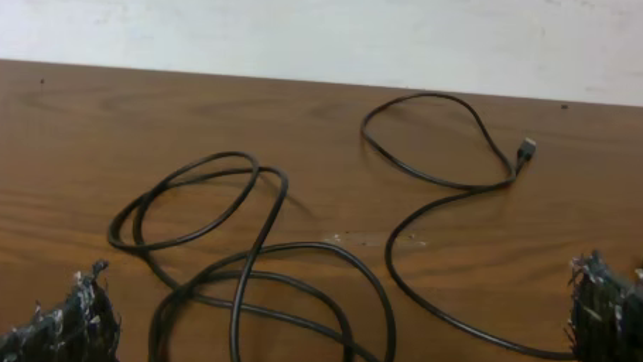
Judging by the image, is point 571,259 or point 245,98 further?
point 245,98

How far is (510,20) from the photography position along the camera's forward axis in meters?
0.562

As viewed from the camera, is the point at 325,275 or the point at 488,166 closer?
the point at 325,275

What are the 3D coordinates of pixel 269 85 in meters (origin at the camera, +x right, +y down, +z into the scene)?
(-0.067, -0.123, 0.586)

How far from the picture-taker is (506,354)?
285mm

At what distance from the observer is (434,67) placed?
598 millimetres

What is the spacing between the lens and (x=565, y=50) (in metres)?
0.581

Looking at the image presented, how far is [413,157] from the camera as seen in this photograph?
18.43 inches

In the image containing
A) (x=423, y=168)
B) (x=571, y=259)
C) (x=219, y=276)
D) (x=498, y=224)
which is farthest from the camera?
(x=423, y=168)

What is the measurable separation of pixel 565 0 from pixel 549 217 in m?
0.310

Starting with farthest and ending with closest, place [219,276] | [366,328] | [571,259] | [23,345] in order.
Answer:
[571,259] > [219,276] > [366,328] > [23,345]

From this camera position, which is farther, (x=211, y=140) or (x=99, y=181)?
(x=211, y=140)

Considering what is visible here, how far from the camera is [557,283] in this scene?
13.24 inches

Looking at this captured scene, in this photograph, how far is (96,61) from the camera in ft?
1.954

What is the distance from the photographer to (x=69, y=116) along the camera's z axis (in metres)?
0.486

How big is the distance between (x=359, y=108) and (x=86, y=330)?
1.593 feet

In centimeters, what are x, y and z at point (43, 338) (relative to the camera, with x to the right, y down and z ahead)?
(-4.6, 2.6, 7.8)

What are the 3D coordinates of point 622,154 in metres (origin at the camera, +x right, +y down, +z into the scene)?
(0.340, -0.029, 0.506)

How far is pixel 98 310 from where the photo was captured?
93 millimetres

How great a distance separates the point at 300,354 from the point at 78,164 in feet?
0.911

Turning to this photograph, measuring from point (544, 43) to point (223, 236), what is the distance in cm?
48.1

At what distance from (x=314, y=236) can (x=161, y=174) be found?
0.156 meters
